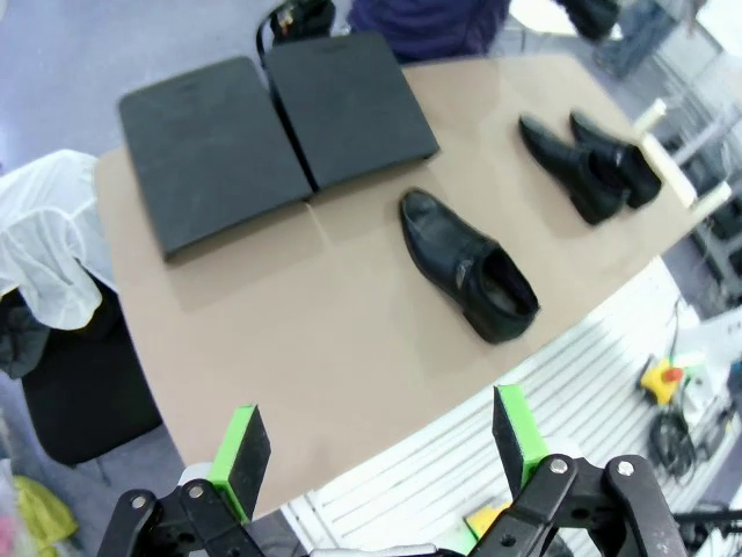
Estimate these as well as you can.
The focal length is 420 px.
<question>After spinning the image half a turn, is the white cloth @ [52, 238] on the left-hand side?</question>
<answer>no</answer>
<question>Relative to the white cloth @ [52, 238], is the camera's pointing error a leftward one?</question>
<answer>no</answer>
